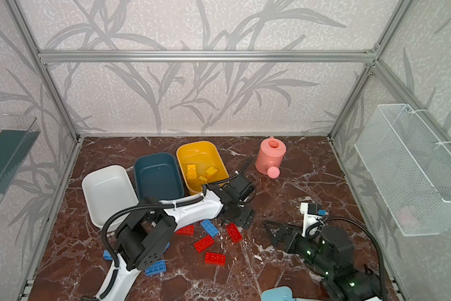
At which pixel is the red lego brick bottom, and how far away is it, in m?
(216, 259), 0.859 m
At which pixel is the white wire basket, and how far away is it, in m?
(421, 195), 0.778 m
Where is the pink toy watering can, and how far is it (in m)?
(272, 149), 1.022 m
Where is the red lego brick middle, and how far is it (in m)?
(207, 241), 0.896 m
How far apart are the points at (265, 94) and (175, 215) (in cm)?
75.8
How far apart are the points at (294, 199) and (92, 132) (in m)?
0.930
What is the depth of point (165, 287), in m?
0.824
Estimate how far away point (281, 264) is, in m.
0.866
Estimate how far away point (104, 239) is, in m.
0.523
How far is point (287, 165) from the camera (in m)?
1.123
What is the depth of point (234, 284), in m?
0.830
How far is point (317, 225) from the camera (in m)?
0.700
